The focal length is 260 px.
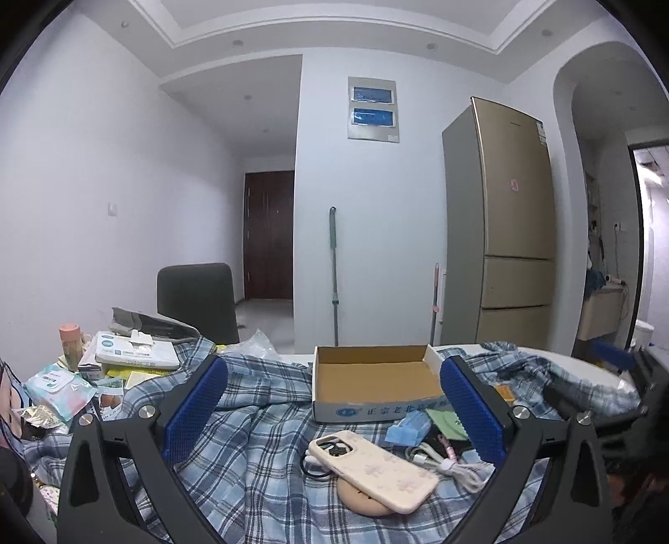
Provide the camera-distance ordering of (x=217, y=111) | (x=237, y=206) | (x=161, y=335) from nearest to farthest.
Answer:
1. (x=161, y=335)
2. (x=217, y=111)
3. (x=237, y=206)

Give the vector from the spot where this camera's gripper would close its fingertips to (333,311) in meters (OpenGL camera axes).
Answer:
(-0.005, -0.138, -1.417)

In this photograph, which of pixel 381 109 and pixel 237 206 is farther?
pixel 237 206

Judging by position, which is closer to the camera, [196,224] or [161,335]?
[161,335]

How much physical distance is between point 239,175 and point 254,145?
0.59 meters

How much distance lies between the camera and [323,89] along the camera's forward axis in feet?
4.42

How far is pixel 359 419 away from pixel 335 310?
46.80 inches

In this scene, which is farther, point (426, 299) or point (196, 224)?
point (196, 224)

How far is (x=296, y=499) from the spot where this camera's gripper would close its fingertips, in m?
0.19

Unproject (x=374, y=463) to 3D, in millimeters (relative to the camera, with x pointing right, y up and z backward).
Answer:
(44, -198, -228)

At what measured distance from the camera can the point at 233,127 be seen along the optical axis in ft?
8.64

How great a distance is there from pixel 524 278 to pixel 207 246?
10.142 ft

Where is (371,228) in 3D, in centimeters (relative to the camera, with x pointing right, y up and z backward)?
(21.7, 31.8, -149.2)

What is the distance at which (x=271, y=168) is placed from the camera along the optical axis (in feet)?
12.94

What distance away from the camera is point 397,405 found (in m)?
0.33

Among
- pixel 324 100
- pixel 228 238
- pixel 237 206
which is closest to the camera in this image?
pixel 324 100

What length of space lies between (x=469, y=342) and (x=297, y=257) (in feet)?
3.56

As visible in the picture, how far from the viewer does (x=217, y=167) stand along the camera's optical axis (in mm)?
2867

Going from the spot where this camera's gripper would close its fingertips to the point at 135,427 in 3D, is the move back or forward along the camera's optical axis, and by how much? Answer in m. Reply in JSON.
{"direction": "back", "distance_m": 0.079}

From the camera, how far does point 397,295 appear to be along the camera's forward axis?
154.2 cm

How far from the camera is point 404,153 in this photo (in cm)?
142.3

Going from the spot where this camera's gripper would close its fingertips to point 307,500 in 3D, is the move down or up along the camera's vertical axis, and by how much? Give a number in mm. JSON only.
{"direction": "down", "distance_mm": 180}

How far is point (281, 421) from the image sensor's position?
33.1cm

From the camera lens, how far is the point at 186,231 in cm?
230.2

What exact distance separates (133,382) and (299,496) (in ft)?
0.89

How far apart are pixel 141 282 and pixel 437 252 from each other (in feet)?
7.12

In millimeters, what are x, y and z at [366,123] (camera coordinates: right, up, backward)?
(202, 1000, -1391)
